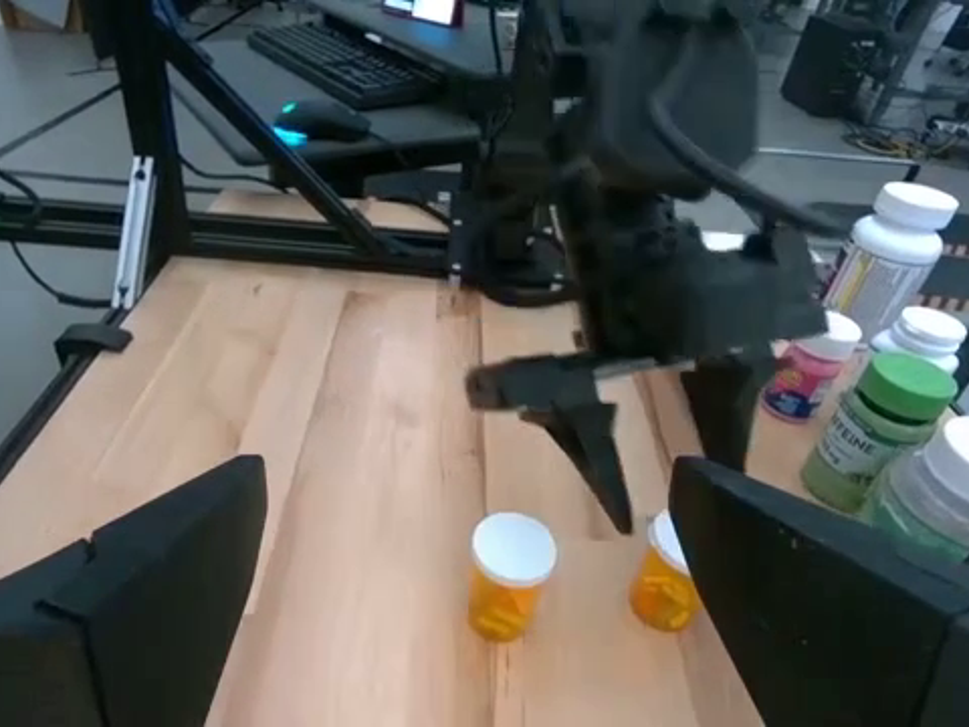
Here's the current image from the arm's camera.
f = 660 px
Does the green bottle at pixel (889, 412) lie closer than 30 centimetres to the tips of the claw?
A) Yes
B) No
B) No

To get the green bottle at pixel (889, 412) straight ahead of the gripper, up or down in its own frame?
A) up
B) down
B) down

